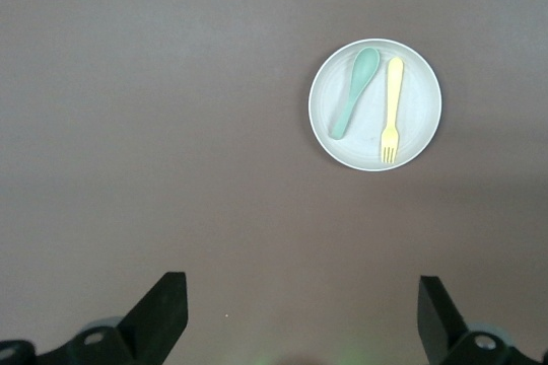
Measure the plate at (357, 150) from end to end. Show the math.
Real size ~ 20.1 cm
Endpoints: (374, 39), (374, 170)
Apparent size = 170 - 39 = 131 px
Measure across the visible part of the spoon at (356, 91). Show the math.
Real size ~ 14.1 cm
Endpoints: (342, 136), (371, 48)
Apparent size = sqrt((371 - 342)**2 + (136 - 48)**2) = 93 px
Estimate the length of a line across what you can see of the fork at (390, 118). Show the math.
Real size ~ 16.2 cm
Endpoints: (388, 163), (395, 56)
Apparent size = sqrt((395 - 388)**2 + (163 - 56)**2) = 107 px
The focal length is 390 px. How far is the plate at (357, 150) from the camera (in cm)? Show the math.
Distance from the camera = focal length * real size / apparent size = 390 * 20.1 / 131 = 59.8 cm
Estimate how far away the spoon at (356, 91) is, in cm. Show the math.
Distance from the camera = focal length * real size / apparent size = 390 * 14.1 / 93 = 59.1 cm
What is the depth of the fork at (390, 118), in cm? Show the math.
Distance from the camera = focal length * real size / apparent size = 390 * 16.2 / 107 = 59.0 cm
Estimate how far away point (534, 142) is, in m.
0.615
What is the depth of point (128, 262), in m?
0.662
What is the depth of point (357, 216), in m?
0.640
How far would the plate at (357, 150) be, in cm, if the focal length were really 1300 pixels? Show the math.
Distance from the camera = focal length * real size / apparent size = 1300 * 20.1 / 131 = 199.5 cm
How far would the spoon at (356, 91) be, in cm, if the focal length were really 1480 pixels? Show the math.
Distance from the camera = focal length * real size / apparent size = 1480 * 14.1 / 93 = 224.4 cm
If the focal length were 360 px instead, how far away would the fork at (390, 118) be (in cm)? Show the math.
Distance from the camera = focal length * real size / apparent size = 360 * 16.2 / 107 = 54.5 cm
